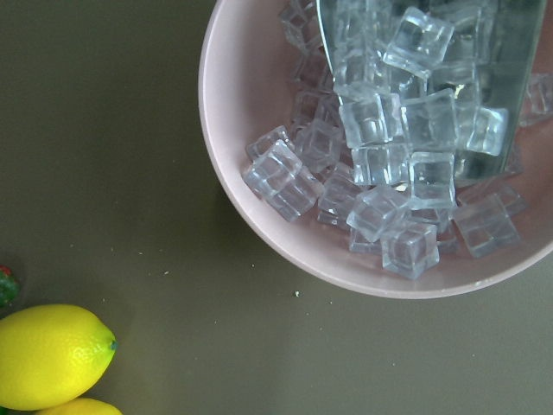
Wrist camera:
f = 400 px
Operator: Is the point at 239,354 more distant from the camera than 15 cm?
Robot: yes
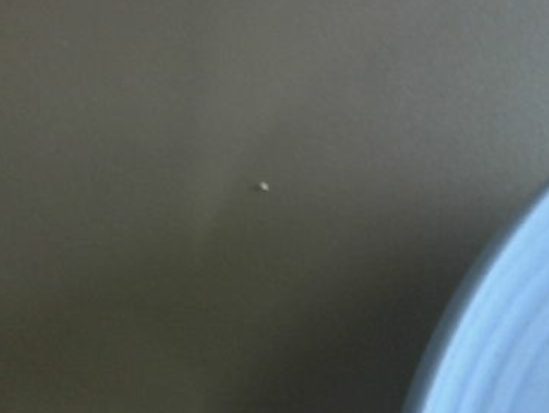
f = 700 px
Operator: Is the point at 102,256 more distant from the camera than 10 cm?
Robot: yes
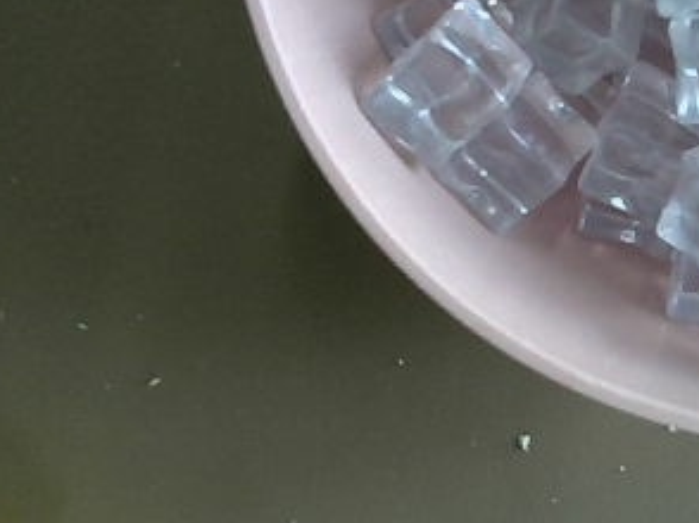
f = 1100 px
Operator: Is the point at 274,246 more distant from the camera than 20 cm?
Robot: yes
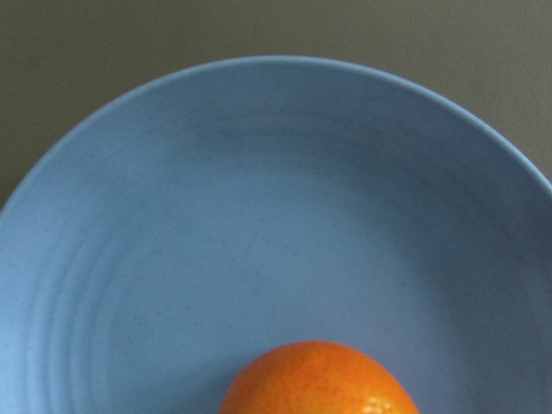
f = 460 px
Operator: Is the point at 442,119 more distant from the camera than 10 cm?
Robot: yes
